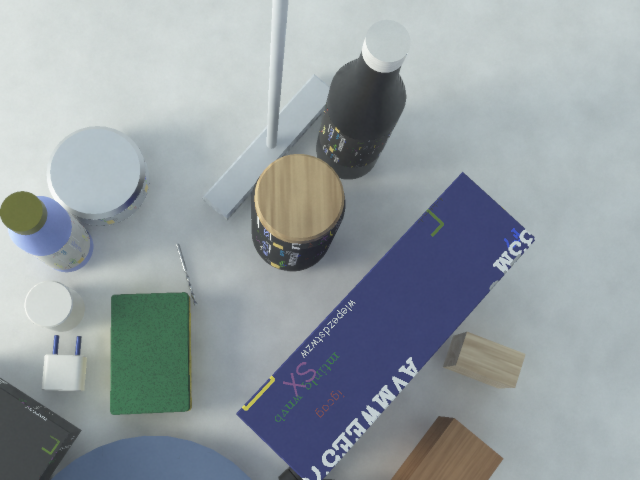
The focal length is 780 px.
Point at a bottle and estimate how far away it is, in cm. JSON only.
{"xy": [365, 102], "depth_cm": 56.9}
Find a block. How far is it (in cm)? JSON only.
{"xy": [484, 360], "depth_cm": 65.9}
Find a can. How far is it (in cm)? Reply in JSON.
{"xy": [98, 175], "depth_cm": 67.6}
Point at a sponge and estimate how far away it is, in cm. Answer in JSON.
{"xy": [150, 353], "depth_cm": 66.0}
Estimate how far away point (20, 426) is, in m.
0.624
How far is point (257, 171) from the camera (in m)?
0.712
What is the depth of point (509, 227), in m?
0.439
